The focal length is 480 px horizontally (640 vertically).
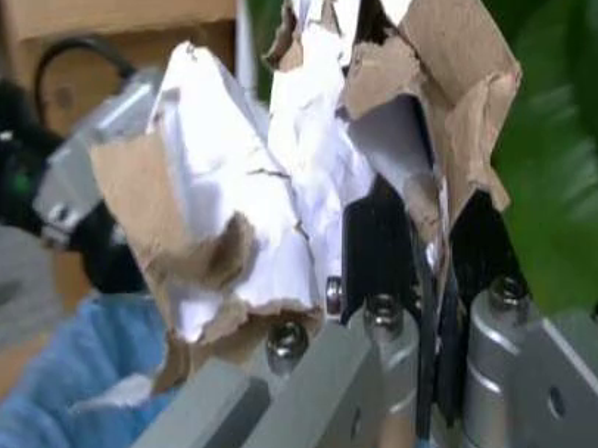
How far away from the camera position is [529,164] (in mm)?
297

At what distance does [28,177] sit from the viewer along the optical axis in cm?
27.2

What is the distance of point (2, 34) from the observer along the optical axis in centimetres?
69.7

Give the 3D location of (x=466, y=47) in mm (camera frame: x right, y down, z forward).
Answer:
(42, -33, 112)

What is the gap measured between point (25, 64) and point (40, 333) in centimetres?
36.8

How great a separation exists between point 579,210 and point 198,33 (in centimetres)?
66.4

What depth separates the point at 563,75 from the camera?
0.279 meters

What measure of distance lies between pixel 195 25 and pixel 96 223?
524mm

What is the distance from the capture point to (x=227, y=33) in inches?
31.92

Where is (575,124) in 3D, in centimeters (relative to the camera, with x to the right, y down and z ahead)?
(17.6, -4.7, 28.0)

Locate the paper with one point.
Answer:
(332, 117)

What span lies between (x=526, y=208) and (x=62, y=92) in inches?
27.16

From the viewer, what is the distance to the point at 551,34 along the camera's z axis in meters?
0.277

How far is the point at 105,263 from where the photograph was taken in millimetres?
281

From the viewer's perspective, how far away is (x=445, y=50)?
0.368 ft
